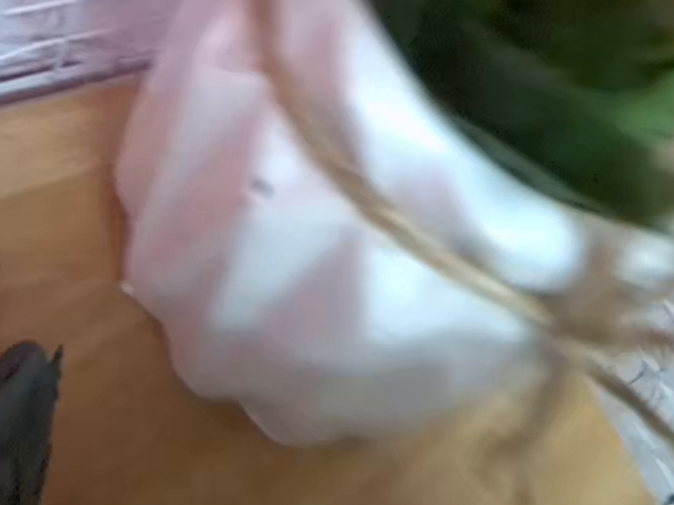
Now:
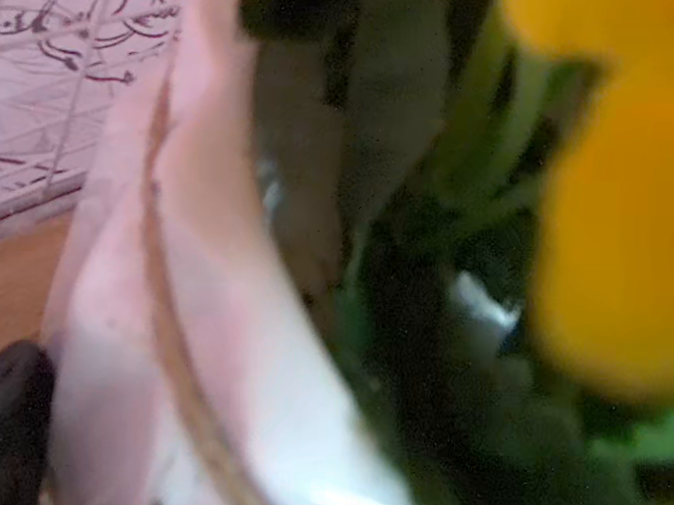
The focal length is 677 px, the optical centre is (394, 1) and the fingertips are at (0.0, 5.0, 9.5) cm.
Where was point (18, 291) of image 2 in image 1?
[98, 129]
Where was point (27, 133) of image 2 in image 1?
[107, 24]
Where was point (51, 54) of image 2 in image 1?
out of view
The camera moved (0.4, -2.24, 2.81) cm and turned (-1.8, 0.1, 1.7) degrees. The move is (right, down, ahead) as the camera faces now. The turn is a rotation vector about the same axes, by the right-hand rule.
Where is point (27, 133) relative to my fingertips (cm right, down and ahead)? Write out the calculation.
Match in image 1: (107, 24)
Lens distortion: small
Corrected for the turn = (107, 24) rotated by (1.8, -0.1, -1.7) degrees = (106, 11)
Shift in y = 11 - 133 = -122 px
Pixels from centre = 11 - 1 = 10 px
Depth = (focal length * move down - pixels from centre * move ahead) / shift = (677 * (-2.24) - 10 * 2.81) / (-122) = (-1516.48 - 28.1) / (-122) = -1544.58 / (-122) = 12.7 cm
Right of the camera ~ -6.9 cm
Down from the camera ~ 2.3 cm
From the fingertips = (right, down, depth) - fingertips = (-6.9, 2.3, 12.7) - (0.0, 5.0, 9.5) = (-6.9, -2.7, 3.2) cm
If I closed now, would that point be between the fingertips? no
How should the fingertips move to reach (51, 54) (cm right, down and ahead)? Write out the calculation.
Match in image 1: out of view, so can't triangulate
Estimated depth ~ 14.4 cm
Right of the camera = (x - centre x) * depth / focal length = (51 - 394) * 14.4 / 677 = -7.3 cm
Down from the camera = (y - centre y) * depth / focal length = (54 - 1) * 14.4 / 677 = 1.1 cm
From the fingertips = (right, down, depth) - fingertips = (-7.3, 1.1, 14.4) - (0.0, 5.0, 9.5) = (-7.3, -3.9, 4.9) cm
If I closed now, would that point be between the fingertips? no
